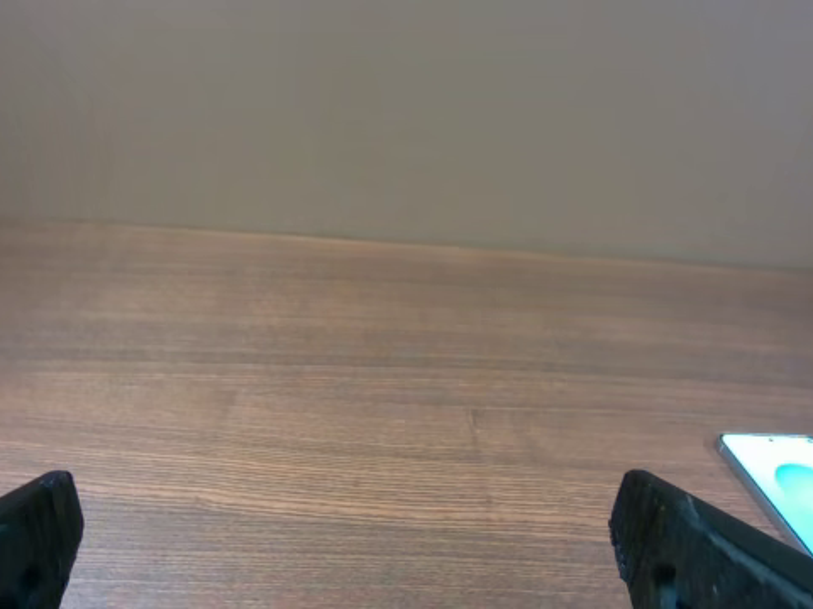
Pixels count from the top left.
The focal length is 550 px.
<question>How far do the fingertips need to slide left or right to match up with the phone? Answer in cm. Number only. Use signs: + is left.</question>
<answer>-27.5</answer>
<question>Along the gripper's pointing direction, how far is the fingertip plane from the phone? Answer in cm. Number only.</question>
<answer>17.4</answer>
